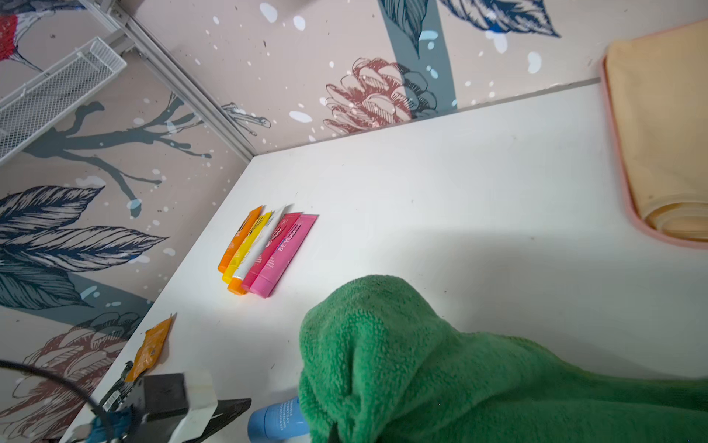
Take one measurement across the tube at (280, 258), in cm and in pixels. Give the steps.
Actual size: about 14.8 cm
Opposite edges: (257, 294), (310, 214)
Size in pixels = sqrt((310 - 257)^2 + (294 - 214)^2) = 96 px
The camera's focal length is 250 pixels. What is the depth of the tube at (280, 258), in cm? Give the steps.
Distance = focal length * actual size / size in pixels = 250 * 14.8 / 96 = 38.5 cm
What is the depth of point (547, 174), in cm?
27.3
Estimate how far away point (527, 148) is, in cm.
30.6
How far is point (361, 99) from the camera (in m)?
0.516
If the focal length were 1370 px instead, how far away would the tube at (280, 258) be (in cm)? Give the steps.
Distance = focal length * actual size / size in pixels = 1370 * 14.8 / 96 = 211.2 cm
